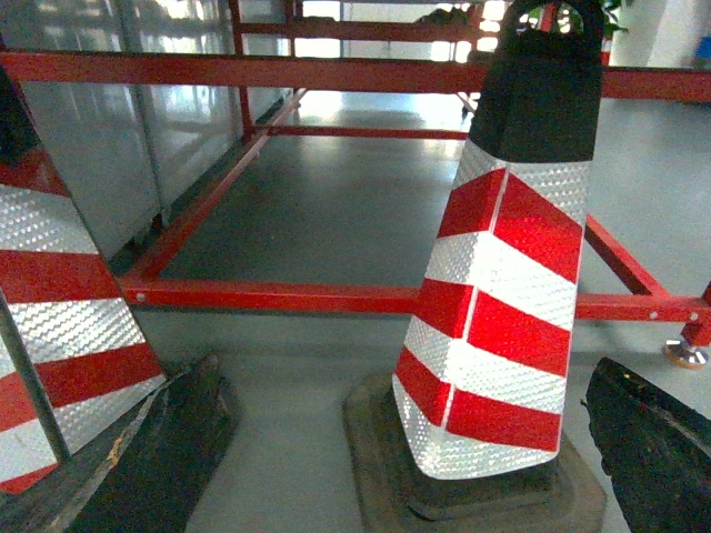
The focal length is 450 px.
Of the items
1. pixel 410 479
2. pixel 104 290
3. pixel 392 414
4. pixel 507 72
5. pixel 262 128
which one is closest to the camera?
pixel 507 72

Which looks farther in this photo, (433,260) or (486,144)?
(433,260)

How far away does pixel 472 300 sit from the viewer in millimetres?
488

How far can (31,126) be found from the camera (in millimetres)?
454

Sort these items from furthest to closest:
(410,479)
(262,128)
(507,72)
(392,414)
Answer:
(262,128), (392,414), (410,479), (507,72)

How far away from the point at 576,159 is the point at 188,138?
4.230 ft

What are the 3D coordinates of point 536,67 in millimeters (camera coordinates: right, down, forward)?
(154, -190, 405)

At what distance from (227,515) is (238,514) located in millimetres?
15

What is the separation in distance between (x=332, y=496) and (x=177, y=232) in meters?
0.721

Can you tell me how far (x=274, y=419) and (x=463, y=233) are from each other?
48.6 centimetres

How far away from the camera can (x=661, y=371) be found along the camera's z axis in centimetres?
90.7

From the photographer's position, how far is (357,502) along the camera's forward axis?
658 mm

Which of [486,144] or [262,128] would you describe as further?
[262,128]

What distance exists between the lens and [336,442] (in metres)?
0.742

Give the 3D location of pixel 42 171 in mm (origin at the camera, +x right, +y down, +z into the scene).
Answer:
(-336, -110, 465)

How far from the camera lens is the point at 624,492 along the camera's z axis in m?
0.088

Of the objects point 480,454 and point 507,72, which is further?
point 480,454

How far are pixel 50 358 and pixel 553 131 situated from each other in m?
0.565

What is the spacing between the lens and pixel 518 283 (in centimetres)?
48.3

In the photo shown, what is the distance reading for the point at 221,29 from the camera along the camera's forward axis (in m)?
1.691

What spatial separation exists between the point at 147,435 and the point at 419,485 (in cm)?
61.7

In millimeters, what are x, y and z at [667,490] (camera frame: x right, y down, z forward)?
(51, 36, 75)

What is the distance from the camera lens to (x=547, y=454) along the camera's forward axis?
0.601 m
